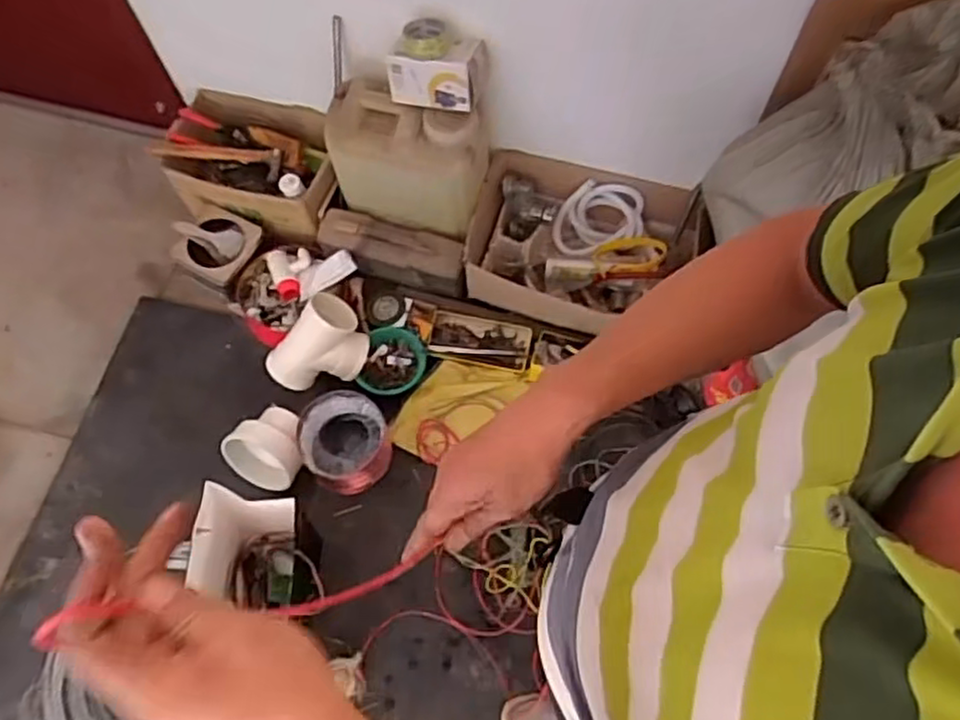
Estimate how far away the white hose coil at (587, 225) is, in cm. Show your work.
Endpoints: (552, 225), (644, 226)
Physical size ≈ 22.5 cm
Apparent size = √((644 - 552)² + (226 - 225)²) = 92 px
Focal length ≈ 700 px
Depth = focal length × physical size / apparent size = 700 × 22.5 / 92 = 171.2 cm
